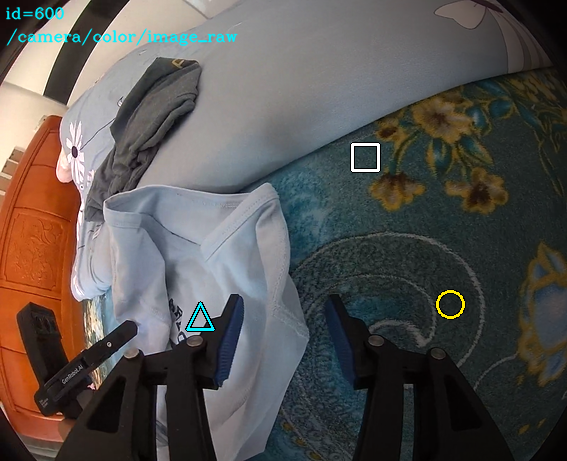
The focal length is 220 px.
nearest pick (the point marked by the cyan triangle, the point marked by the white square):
The point marked by the white square
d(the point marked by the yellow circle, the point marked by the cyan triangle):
0.19 metres
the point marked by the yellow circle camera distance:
0.08 metres
